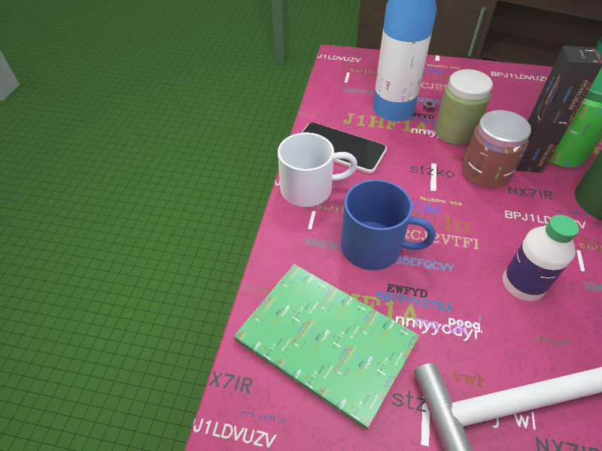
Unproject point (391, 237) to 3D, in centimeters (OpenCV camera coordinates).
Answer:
(11.2, 1.4, 56.2)

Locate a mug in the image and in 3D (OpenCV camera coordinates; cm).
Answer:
[311,180], at (1.4, -6.3, 64.6)

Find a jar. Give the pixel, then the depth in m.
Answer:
[463,106], 0.707 m

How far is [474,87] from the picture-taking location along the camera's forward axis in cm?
69.7

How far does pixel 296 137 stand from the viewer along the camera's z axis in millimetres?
679

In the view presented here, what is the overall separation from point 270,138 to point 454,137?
119.9 cm

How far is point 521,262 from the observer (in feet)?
1.81

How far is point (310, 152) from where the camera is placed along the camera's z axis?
2.312 feet

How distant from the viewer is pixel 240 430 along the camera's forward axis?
489 mm

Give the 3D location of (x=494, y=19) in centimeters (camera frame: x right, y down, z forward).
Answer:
(69.3, -73.6, 162.9)

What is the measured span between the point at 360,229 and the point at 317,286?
0.09 metres

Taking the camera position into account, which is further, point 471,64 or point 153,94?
point 153,94

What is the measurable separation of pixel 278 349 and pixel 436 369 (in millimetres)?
180

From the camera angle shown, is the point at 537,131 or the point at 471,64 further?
the point at 471,64

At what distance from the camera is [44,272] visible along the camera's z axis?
147.1 cm

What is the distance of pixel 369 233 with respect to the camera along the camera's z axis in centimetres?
55.5

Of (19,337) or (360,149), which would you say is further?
(19,337)

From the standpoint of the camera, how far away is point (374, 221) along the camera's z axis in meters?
0.66

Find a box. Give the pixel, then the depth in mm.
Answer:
(559,104), 629 mm

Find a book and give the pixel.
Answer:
(329, 343)

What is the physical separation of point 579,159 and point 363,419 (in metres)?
0.54
